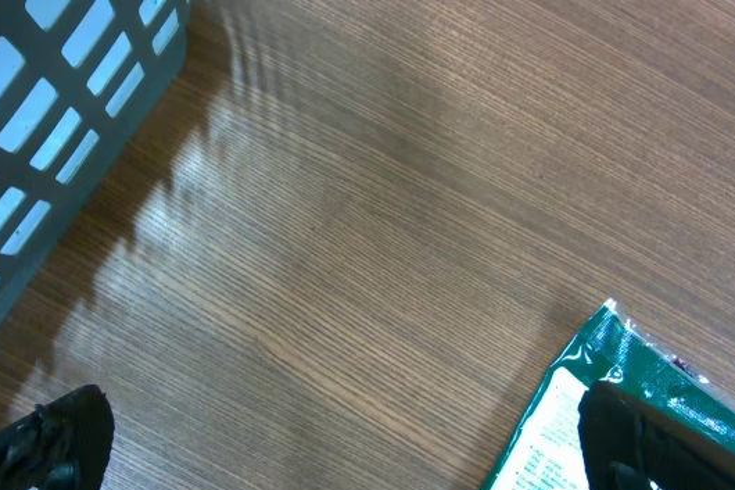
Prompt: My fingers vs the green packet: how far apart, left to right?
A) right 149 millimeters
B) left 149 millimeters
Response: A

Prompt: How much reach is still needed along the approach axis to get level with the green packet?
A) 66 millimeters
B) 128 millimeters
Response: B

